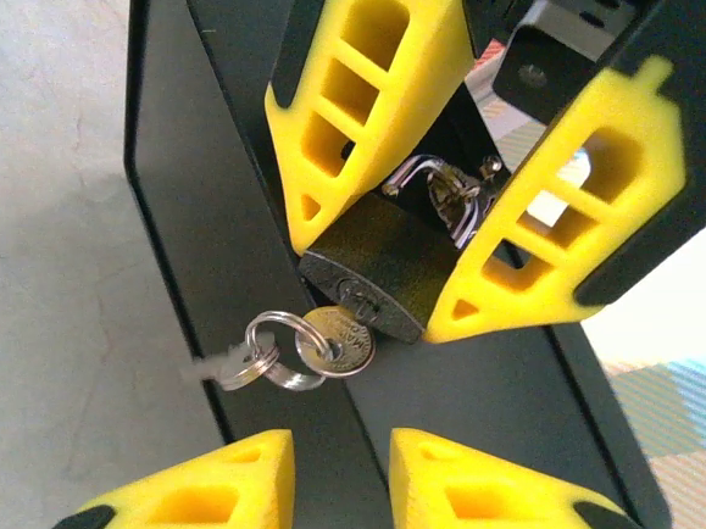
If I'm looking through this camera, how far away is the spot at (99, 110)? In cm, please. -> Looks like 28.5 cm.
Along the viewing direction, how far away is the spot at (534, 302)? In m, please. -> Approximately 0.090 m.
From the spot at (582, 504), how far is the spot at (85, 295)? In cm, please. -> Approximately 23.7 cm.
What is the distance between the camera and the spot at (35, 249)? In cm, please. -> Roughly 22.3 cm from the viewpoint.
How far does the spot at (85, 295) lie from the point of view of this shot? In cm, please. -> 23.3 cm from the camera.
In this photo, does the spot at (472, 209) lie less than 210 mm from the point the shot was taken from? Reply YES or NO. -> YES
